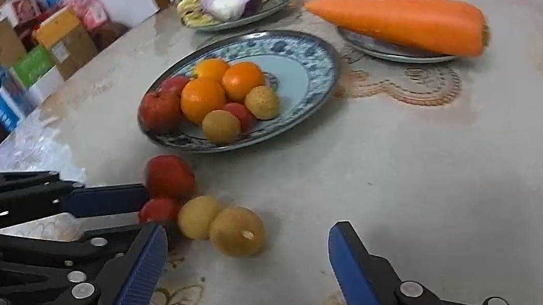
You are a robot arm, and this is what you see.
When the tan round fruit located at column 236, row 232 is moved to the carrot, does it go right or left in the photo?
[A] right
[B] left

[A] right

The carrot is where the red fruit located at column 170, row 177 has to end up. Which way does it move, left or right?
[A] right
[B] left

[A] right

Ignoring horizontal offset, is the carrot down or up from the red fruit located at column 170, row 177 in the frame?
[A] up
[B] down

[A] up

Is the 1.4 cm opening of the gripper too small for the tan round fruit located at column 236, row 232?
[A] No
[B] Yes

[B] Yes

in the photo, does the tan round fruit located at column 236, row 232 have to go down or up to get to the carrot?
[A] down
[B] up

[B] up

